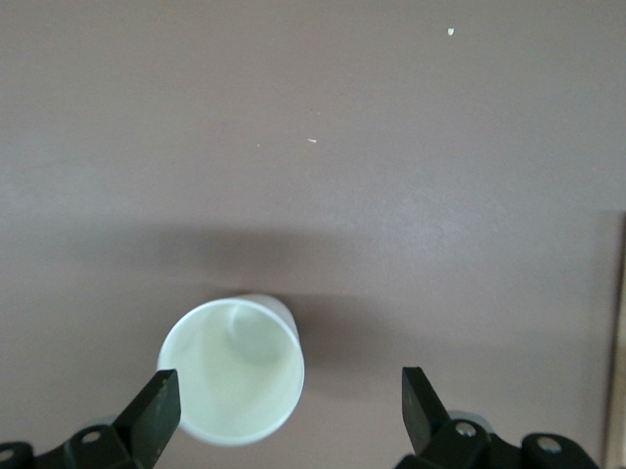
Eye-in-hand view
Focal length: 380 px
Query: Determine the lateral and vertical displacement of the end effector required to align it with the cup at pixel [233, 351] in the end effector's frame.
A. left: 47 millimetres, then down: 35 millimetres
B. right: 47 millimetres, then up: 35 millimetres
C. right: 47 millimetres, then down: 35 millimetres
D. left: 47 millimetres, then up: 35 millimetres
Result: A
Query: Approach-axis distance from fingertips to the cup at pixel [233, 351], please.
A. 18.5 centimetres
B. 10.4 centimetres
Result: B
